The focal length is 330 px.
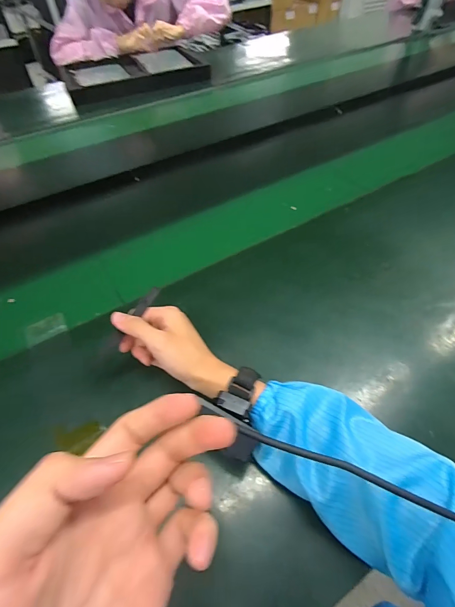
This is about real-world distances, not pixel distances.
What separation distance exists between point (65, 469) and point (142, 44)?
4.359 feet

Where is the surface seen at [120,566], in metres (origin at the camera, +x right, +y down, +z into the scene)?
(-0.045, 0.111, 0.137)

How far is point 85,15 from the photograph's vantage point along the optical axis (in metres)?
1.088

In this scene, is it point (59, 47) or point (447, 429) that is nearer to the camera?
point (447, 429)

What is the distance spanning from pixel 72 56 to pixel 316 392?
1289 millimetres

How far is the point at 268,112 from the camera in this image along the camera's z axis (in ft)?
7.132

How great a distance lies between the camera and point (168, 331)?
34.5cm

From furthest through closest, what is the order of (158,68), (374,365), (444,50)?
1. (444,50)
2. (158,68)
3. (374,365)

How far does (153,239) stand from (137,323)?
32.1 cm

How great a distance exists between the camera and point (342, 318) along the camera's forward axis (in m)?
0.454

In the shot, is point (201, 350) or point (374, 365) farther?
point (374, 365)

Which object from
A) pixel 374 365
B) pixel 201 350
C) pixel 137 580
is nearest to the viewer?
pixel 137 580

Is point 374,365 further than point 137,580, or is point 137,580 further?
point 374,365

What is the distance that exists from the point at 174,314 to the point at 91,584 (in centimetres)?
25.5

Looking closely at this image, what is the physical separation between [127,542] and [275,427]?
0.187 meters

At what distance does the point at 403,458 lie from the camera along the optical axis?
0.277 m

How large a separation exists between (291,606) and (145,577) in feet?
0.684

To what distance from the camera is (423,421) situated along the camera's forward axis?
373mm

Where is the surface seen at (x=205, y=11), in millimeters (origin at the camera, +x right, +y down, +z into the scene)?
(-75, -1012, 1127)

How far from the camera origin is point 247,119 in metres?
2.187

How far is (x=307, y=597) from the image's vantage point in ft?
0.902

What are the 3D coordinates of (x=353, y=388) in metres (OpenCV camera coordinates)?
(0.152, 0.103, 0.393)

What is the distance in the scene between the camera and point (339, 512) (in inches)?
11.00
